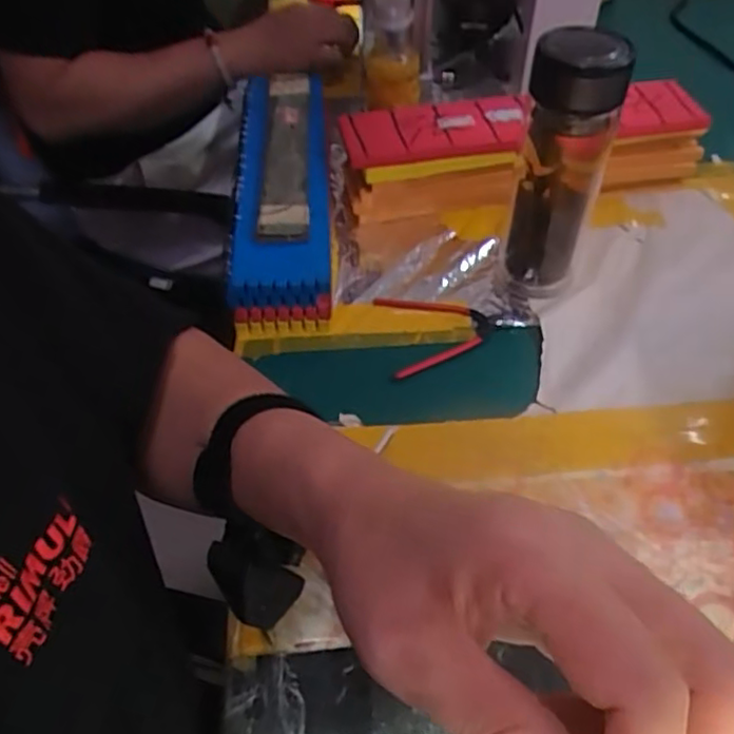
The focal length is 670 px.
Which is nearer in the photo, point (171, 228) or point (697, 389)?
point (697, 389)

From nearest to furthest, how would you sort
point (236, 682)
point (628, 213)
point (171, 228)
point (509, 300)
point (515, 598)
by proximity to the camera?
point (515, 598) < point (236, 682) < point (509, 300) < point (628, 213) < point (171, 228)

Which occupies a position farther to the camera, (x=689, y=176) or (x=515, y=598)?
(x=689, y=176)

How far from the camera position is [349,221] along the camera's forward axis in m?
0.74

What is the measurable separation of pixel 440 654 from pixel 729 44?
4.501ft

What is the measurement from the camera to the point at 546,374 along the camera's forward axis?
0.55 metres

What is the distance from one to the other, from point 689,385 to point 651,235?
0.22 m

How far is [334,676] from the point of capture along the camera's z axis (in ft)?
1.29

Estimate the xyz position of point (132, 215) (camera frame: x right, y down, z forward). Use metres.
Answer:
(-0.415, -0.268, 1.195)

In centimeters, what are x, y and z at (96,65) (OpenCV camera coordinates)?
(-39.9, -44.5, 99.6)

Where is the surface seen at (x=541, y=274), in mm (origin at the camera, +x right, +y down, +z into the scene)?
(162, -86, 625)

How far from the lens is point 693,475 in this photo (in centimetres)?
47.4

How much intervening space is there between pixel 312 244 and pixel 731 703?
1.657 feet

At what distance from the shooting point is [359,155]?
70.0 centimetres

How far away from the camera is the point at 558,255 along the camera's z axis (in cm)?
60.7

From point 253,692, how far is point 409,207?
1.729ft

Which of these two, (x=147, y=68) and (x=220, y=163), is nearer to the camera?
(x=147, y=68)

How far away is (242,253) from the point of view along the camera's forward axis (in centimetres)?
60.5

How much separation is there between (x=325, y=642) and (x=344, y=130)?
0.53 metres

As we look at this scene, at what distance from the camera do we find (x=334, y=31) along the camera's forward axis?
1074 millimetres

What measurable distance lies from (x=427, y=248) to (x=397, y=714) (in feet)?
1.48

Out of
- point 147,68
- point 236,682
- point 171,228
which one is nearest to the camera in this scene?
point 236,682

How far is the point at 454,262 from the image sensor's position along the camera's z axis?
671 millimetres
